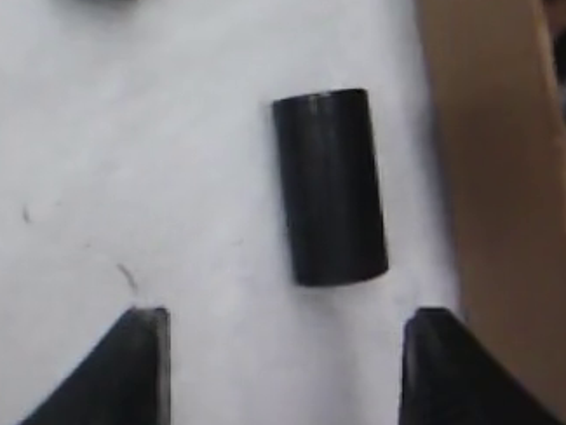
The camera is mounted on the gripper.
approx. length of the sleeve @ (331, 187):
3 cm
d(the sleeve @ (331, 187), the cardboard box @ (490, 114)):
3 cm
